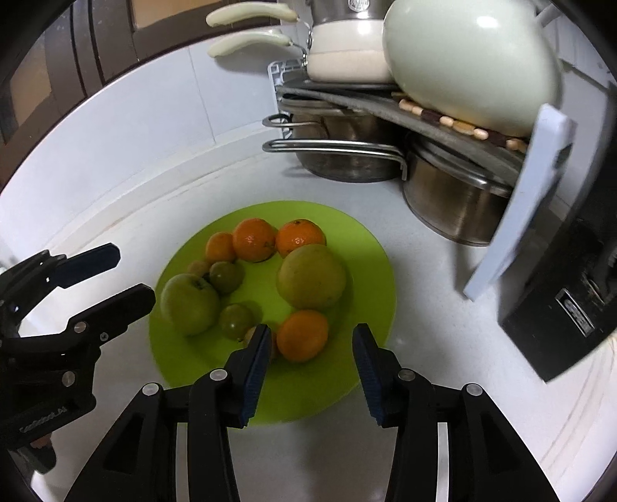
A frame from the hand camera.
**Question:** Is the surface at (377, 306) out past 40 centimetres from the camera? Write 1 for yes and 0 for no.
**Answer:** 0

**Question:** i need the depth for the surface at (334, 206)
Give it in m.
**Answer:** Roughly 0.278 metres.

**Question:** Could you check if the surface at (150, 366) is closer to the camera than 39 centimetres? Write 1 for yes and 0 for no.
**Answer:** 1

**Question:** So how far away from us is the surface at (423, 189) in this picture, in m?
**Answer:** About 0.217 metres.

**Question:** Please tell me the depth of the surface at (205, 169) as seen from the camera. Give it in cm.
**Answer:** I'd estimate 37.5 centimetres.

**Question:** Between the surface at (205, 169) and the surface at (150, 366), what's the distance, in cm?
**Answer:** The distance is about 33.9 centimetres.

